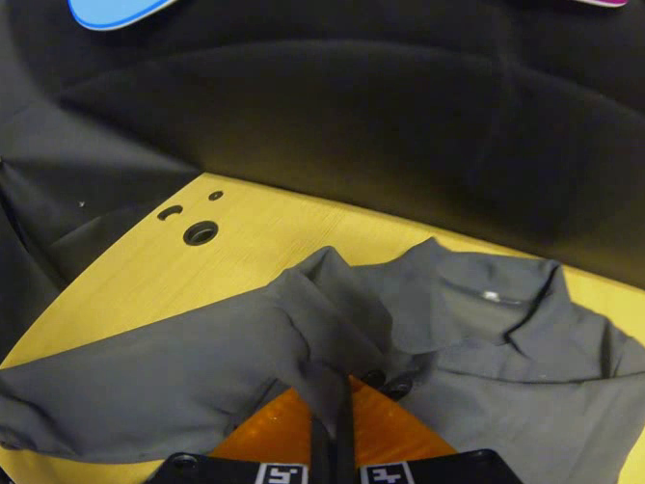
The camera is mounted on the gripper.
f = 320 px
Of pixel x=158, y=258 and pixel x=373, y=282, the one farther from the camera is pixel x=158, y=258.
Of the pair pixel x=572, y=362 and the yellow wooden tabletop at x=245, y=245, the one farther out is the yellow wooden tabletop at x=245, y=245.
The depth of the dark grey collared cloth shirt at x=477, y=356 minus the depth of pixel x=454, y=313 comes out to -4 centimetres.
